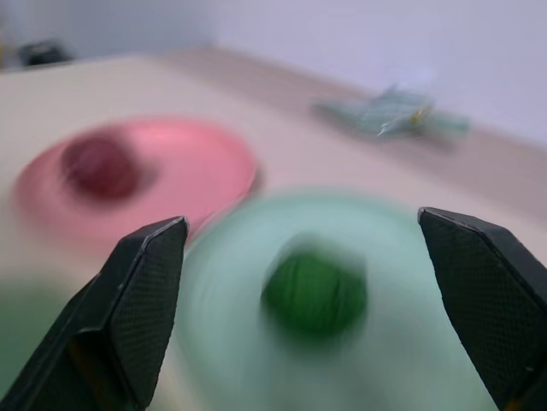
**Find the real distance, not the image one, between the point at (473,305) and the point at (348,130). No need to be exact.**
375 millimetres.

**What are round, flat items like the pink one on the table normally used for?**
Serving or holding food

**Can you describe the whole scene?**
Two dark gripper fingers reach in from the bottom corners over a light-coloured table. Between them a round green object sits on a pale green plate, and to the left a dark red round object sits on a pink plate. A crumpled, translucent greenish item lies farther back near a pale wall, and the image is rather blurry.

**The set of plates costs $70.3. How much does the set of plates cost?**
The set of plates costs $70.3.

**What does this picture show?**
A robot gripper's two dark fingers frame a green ball-shaped object on a pale green plate, with a dark red round object on a pink plate behind it.

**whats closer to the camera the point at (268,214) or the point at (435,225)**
The point at (435,225).

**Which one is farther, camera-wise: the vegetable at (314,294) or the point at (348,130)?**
The point at (348,130).

